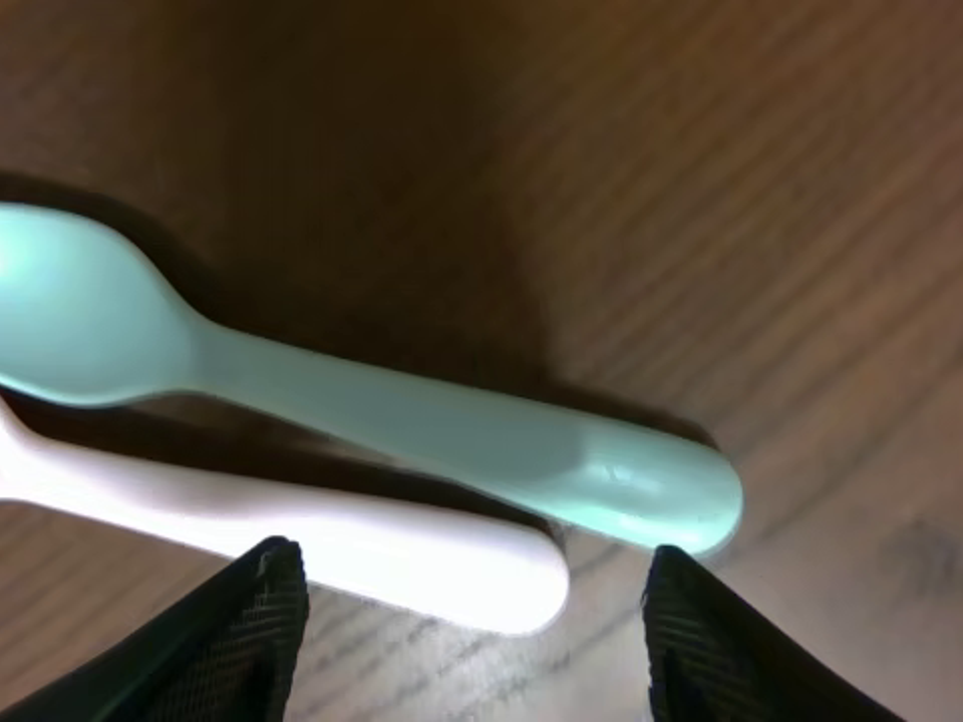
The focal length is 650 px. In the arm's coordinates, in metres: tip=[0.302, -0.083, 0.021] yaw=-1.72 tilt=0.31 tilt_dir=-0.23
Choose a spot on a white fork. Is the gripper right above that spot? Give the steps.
White fork: at (462, 568)
Spot straight below the gripper: (463, 515)
Offset right in the image ~ 0.000 m
Offset up in the image ~ -0.011 m
Image right, in the arm's axes = (cos(yaw), sin(yaw)) = (cos(-1.72), sin(-1.72)) = (-0.149, -0.989)
Image up, in the arm's axes = (-sin(yaw), cos(yaw)) = (0.989, -0.149)
Move = offset right * image right + offset up * image up = 0.000 * (-0.149, -0.989) + (-0.011) * (0.989, -0.149) = (-0.011, 0.002) m
Goal = tip + move = (0.302, -0.083) + (-0.011, 0.002) = (0.291, -0.081) m
Length of the move = sqrt((-0.011)**2 + 0.002**2) = 0.011 m
Lined up (within 0.02 m)? 0.011 < 0.02, so yes
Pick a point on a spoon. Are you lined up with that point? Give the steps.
Spoon: at (13, 283)
Spot straight below the gripper: (463, 515)
Offset right in the image ~ -0.082 m
Offset up in the image ~ 0.044 m
Image right, in the arm's axes = (cos(yaw), sin(yaw)) = (cos(-1.72), sin(-1.72)) = (-0.149, -0.989)
Image up, in the arm's axes = (-sin(yaw), cos(yaw)) = (0.989, -0.149)
Move = offset right * image right + offset up * image up = -0.082 * (-0.149, -0.989) + 0.044 * (0.989, -0.149) = (0.056, 0.075) m
Goal = tip + move = (0.302, -0.083) + (0.056, 0.075) = (0.358, -0.008) m
Length of the move = sqrt(0.056**2 + 0.075**2) = 0.094 m
Lined up (within 0.02 m)? 0.094 >= 0.02, so no
